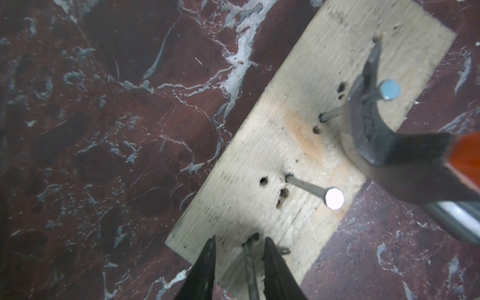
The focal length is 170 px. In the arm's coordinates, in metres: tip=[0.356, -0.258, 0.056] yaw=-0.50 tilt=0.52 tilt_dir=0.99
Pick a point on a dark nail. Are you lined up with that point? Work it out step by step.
Dark nail: pixel (250, 262)
Going straight down, the gripper lands at: (239, 241)
Error right in the picture ≈ 0.005 m
Error up in the picture ≈ -0.004 m
Picture right, in the arm's axes = (cos(yaw), sin(yaw)) = (cos(-0.50), sin(-0.50)) = (0.878, -0.479)
Picture up, in the arm's axes = (-sin(yaw), cos(yaw)) = (0.479, 0.878)
Move = error right × picture right + error up × picture up = 0.005 × (0.878, -0.479) + (-0.004) × (0.479, 0.878) = (0.002, -0.006) m
Goal = tip + move = (0.356, -0.258) + (0.002, -0.006) = (0.358, -0.264) m
Length of the move = √(0.002² + (-0.006)²) = 0.006 m
Lined up (within 0.02 m)? 0.006 < 0.02, so yes
